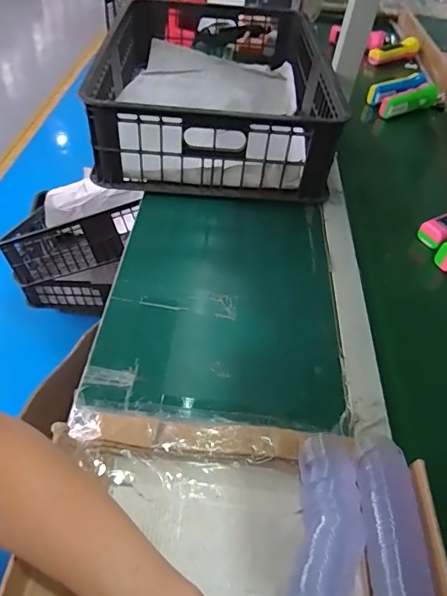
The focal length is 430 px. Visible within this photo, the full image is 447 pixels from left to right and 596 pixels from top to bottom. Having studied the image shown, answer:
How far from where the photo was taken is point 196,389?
472mm

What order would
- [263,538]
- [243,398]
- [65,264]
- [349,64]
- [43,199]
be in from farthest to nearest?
[43,199]
[65,264]
[349,64]
[243,398]
[263,538]

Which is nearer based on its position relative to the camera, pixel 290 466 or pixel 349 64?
pixel 290 466

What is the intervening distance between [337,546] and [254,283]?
35.9 cm

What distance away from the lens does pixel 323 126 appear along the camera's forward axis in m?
0.675

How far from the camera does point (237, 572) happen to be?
1.130 ft

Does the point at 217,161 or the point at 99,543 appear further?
the point at 217,161

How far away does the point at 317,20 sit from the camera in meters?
1.591

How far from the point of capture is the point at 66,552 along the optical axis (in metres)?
0.259

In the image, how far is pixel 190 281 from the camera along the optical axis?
606mm

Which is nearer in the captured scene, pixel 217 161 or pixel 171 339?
pixel 171 339

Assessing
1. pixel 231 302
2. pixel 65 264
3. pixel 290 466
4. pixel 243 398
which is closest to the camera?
pixel 290 466

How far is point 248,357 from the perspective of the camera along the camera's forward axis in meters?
0.512

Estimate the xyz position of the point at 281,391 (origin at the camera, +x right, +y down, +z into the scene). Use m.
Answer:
(0.066, 0.107, 0.485)

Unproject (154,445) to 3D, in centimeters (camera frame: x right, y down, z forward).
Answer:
(-6.7, 14.3, 40.5)

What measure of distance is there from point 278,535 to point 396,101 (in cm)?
101.3

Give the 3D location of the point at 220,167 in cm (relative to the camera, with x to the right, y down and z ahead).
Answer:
(-0.5, -20.4, 72.4)

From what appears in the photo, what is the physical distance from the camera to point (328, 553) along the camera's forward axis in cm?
33.0

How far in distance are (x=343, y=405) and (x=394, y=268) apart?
1.179ft

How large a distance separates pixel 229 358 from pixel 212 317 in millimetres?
71

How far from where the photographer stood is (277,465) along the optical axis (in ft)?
1.328

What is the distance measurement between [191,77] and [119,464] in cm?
100.3

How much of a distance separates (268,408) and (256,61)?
40.19 inches
